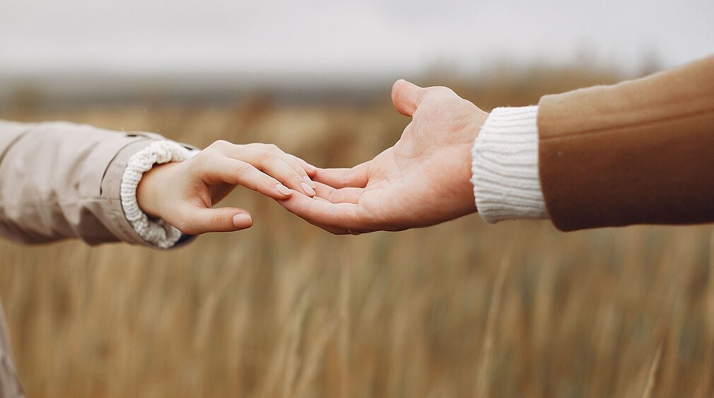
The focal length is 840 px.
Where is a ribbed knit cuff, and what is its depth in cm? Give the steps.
Location: (508, 166)
Edges: (507, 218), (508, 109)
Apparent size = √((508 − 507)² + (218 − 109)²) = 109 px
Physical size ≈ 9.8 cm
Distance from the camera = focal length × physical size / apparent size = 840 × 9.8 / 109 = 75.5 cm
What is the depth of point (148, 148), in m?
0.886
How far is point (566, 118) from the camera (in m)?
0.720
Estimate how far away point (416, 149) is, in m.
0.854
